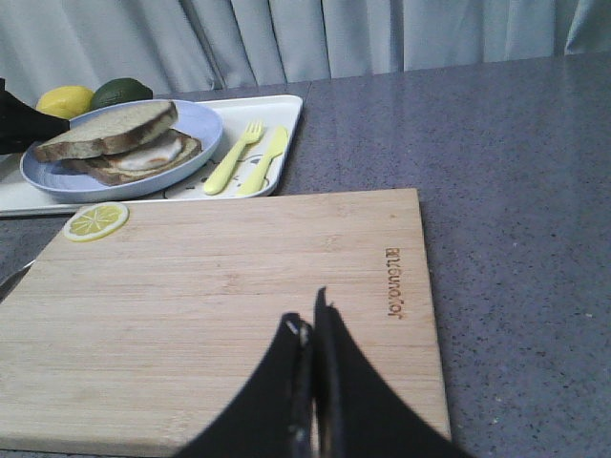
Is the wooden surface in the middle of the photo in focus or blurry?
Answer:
Mostly in focus
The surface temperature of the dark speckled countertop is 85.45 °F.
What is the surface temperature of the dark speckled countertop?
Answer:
The countertop's surface temperature is 85.45 °F.
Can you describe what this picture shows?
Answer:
A wooden cutting board with a lemon slice on it sits on a dark speckled surface, with a sandwich on a blue plate and pale yellow utensils on a white tray behind it, and dark gripper parts in the foreground.
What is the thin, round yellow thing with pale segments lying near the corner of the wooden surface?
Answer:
It looks like a slice of lemon.
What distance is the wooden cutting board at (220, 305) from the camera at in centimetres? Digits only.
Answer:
33.4
